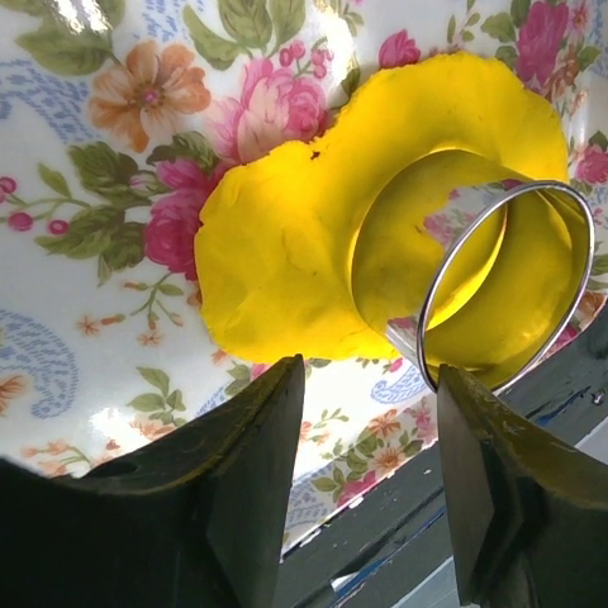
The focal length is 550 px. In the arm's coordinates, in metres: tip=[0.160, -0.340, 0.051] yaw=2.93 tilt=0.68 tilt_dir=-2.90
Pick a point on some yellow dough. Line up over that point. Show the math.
Yellow dough: pixel (319, 256)
Spot straight below the gripper: (317, 327)
Offset right in the image ≈ 0.001 m
Offset up in the image ≈ 0.025 m
Image right, in the arm's axes = (cos(yaw), sin(yaw)) = (cos(2.93), sin(2.93)) = (-0.978, 0.210)
Image up, in the arm's axes = (-sin(yaw), cos(yaw)) = (-0.210, -0.978)
Move = offset right · image right + offset up · image up = 0.001 · (-0.978, 0.210) + 0.025 · (-0.210, -0.978) = (-0.006, -0.024) m
New position = tip + move = (0.160, -0.340) + (-0.006, -0.024) = (0.154, -0.364) m
Distance to move = √((-0.006)² + (-0.024)²) = 0.025 m
Already lined up (within 0.02 m)? 0.025 ≥ 0.02, so no
